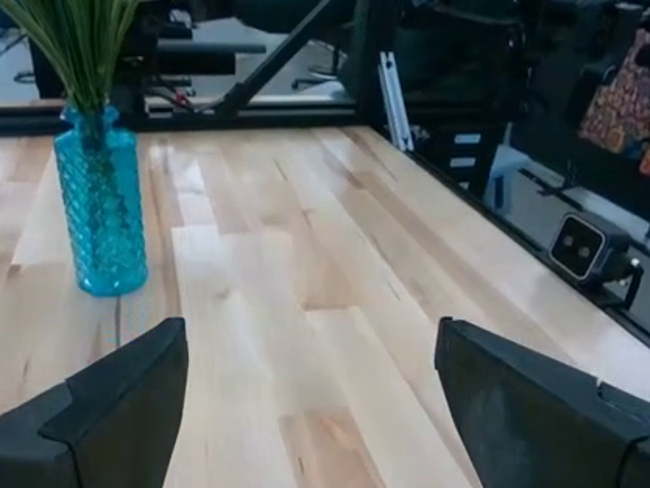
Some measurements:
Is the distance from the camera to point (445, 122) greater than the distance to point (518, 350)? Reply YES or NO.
YES
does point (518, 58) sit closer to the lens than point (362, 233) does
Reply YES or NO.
NO
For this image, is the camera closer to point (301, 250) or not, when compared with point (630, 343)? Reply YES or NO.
NO
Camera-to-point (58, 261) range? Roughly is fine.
40 cm
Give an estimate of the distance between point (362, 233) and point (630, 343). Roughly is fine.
23 cm
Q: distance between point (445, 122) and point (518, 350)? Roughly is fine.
79 cm
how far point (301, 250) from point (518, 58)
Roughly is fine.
58 cm
